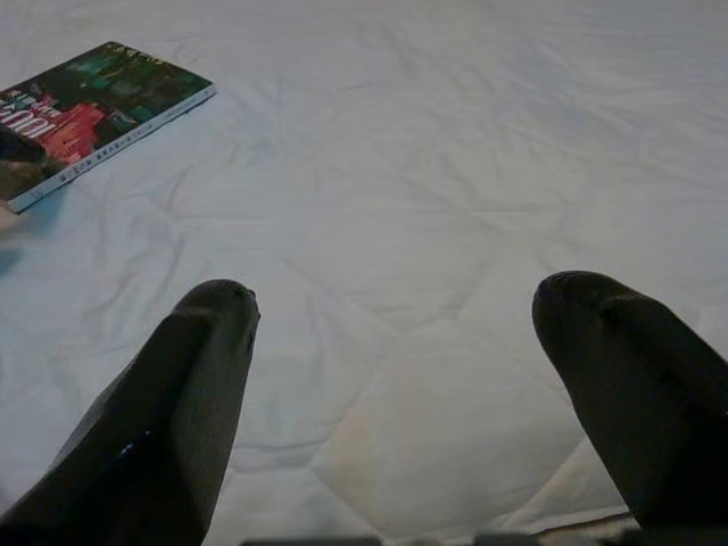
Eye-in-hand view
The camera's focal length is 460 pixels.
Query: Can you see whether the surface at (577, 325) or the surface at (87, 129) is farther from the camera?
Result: The farther one is the surface at (87, 129).
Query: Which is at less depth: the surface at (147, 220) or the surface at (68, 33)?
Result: The nearer one is the surface at (147, 220).
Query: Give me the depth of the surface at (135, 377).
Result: Close to 0.065 m.
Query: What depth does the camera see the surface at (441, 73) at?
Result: About 0.470 m from the camera.
